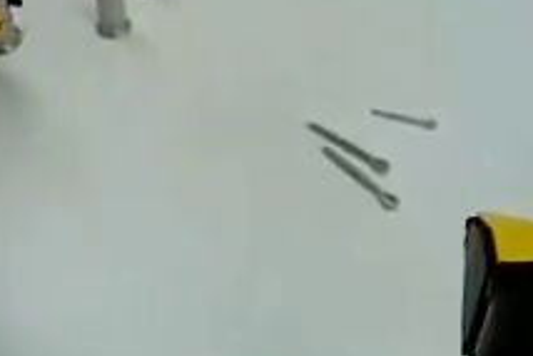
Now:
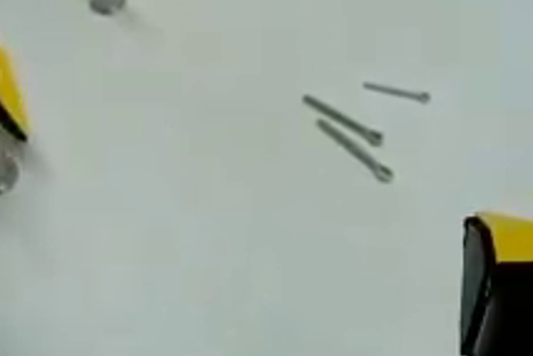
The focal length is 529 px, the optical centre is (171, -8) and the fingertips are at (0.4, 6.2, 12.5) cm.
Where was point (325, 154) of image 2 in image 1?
[330, 181]
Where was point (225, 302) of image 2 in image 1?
[227, 325]
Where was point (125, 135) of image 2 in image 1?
[129, 158]
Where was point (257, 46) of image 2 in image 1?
[262, 71]
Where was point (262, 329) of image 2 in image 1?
[264, 352]
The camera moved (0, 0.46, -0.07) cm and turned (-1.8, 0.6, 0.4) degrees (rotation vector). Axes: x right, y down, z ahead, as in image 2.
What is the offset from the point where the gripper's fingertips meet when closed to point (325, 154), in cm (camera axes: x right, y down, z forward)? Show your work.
Same point in image 1: (330, 181)
Lens distortion: too large to triangulate
Depth ≈ 25.5 cm
Right of the camera ≈ 7.9 cm
Down from the camera ≈ 8.3 cm
Offset = (right, down, depth) − fingertips = (7.9, 8.3, 25.5) − (0.4, 6.2, 12.5) = (7.5, 2.1, 13.0) cm
If I closed now, would that point be between the fingertips? no
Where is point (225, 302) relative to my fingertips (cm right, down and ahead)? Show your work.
Same point in image 1: (227, 325)
Lens distortion: too large to triangulate
Depth ≈ 18.9 cm
Right of the camera ≈ 2.2 cm
Down from the camera ≈ 12.7 cm
Offset = (right, down, depth) − fingertips = (2.2, 12.7, 18.9) − (0.4, 6.2, 12.5) = (1.8, 6.5, 6.4) cm
If I closed now, would that point be between the fingertips? no
